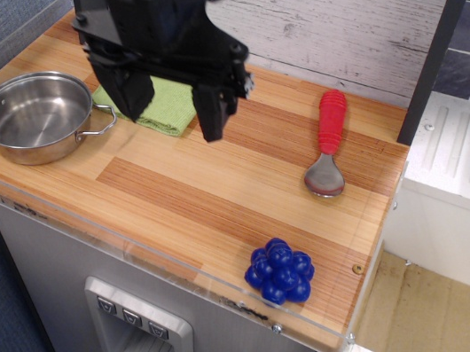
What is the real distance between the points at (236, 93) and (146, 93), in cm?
7.9
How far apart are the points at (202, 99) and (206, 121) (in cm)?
1.9
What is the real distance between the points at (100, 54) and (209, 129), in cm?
7.2
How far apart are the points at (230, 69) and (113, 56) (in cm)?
6.7
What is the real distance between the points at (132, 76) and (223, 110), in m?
0.07
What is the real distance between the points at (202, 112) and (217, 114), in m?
0.009
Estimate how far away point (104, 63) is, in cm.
29.1
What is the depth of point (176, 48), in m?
0.26
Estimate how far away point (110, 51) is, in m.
0.29
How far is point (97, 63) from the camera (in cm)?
29.1
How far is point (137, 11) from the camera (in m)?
0.24
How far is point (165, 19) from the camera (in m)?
0.25
